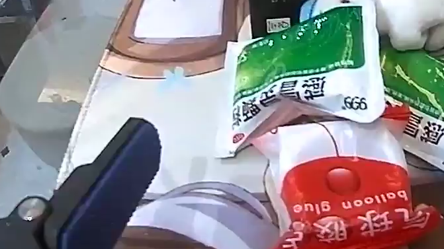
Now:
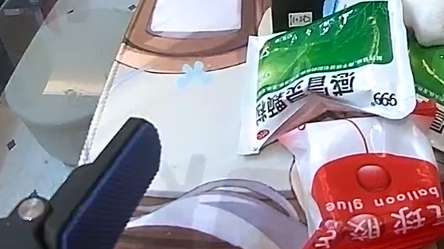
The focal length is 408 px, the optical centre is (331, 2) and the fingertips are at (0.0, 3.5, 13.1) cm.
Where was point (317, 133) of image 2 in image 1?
[289, 136]
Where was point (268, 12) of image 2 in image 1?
[248, 18]
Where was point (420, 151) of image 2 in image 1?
[391, 155]
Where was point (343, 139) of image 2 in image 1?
[313, 143]
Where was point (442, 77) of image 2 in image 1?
[417, 81]
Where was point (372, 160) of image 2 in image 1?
[341, 164]
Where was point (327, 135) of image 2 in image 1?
[299, 139]
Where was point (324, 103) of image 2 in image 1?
[297, 107]
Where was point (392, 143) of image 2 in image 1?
[363, 147]
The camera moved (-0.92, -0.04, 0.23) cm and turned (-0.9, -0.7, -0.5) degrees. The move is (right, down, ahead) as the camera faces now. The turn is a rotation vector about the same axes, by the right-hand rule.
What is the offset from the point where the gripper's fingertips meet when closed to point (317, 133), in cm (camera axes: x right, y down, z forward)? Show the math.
Match in image 1: (289, 136)
Lens distortion: small
Without the rotation = (289, 136) rotated by (0.9, 0.7, 0.5) degrees = (293, 128)
Shift in x = 293 − 317 = -24 px
Pixels from centre = 293 − 331 = -38 px
Depth = (focal length × move right − pixels from centre × move ahead) ÷ shift = (408 × (-0.92) − (-38) × 0.23) ÷ (-24) = (-375.36 − (-8.74)) ÷ (-24) = -366.62 ÷ (-24) = 15.3 cm
Right of the camera ≈ -0.6 cm
Down from the camera ≈ 5.1 cm
From the fingertips = (right, down, depth) − fingertips = (-0.6, 5.1, 15.3) − (0.0, 3.5, 13.1) = (-0.6, 1.6, 2.2) cm
If I closed now, would that point be between the fingertips? no
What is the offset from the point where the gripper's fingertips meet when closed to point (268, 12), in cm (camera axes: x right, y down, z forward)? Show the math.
Match in image 1: (248, 18)
Lens distortion: small
Without the rotation = (248, 18) rotated by (0.9, 0.7, 0.5) degrees = (253, 11)
Shift in x = 253 − 268 = -15 px
Pixels from centre = 253 − 331 = -78 px
Depth = (focal length × move right − pixels from centre × move ahead) ÷ shift = (408 × (-0.92) − (-78) × 0.23) ÷ (-15) = (-375.36 − (-17.94)) ÷ (-15) = -357.42 ÷ (-15) = 23.8 cm
Right of the camera = (x − centre x) × depth ÷ focal length = (268 − 331) × 23.8 ÷ 408 = -3.7 cm
Down from the camera = (y − centre y) × depth ÷ focal length = (12 − 2) × 23.8 ÷ 408 = 0.6 cm
From the fingertips = (right, down, depth) − fingertips = (-3.7, 0.6, 23.8) − (0.0, 3.5, 13.1) = (-3.7, -2.9, 10.7) cm
If I closed now, would that point be between the fingertips? no
